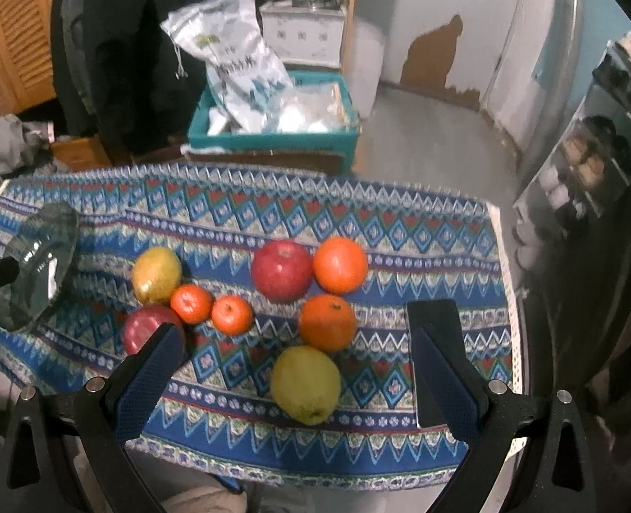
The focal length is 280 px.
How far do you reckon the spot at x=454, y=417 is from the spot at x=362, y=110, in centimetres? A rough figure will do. about 126 cm
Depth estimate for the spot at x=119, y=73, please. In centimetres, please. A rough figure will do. about 41 cm
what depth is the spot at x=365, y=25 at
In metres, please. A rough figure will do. about 0.74 m
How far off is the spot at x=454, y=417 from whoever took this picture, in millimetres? about 69 mm
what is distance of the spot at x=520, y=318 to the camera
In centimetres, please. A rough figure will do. about 73 cm
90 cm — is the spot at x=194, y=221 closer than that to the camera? yes
